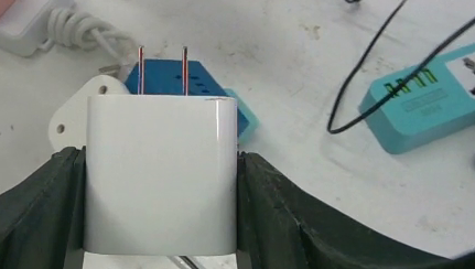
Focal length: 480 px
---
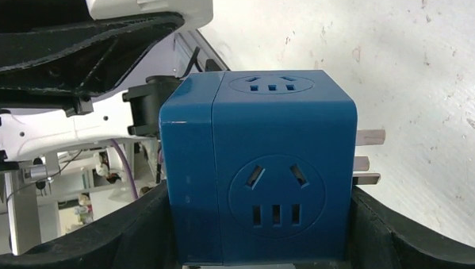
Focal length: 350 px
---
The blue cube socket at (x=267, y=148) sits 4.0 in from the camera.
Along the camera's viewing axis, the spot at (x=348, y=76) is 12.7 in out.
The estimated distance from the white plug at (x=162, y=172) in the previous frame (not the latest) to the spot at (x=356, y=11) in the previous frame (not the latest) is 13.9 in.
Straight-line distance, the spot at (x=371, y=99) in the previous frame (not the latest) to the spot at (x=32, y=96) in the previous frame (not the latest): 10.8 in.
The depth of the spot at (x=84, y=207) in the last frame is 119.8 in.
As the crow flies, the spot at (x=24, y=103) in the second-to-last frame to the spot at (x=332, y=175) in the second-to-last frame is 10.1 in.
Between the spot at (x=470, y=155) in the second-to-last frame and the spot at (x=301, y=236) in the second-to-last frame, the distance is 12.9 in.
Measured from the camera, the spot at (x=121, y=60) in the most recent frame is 8.9 in away.
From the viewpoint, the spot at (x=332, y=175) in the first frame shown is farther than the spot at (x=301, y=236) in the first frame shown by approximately 11.0 in.
